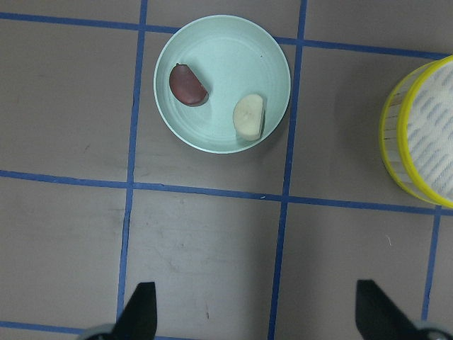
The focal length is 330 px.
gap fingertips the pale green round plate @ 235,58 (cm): 39.8
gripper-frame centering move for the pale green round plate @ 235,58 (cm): 0.2 left, then 19.0 up
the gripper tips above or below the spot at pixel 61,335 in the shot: above
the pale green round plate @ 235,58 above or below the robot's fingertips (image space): above
